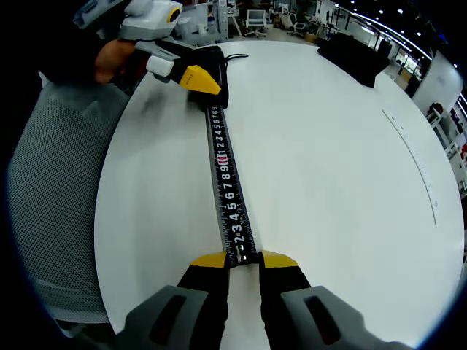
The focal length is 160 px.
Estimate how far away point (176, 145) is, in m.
0.180
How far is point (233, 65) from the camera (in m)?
0.281
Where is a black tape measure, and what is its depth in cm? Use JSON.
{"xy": [232, 215], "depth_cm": 13.0}
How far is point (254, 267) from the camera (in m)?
0.116
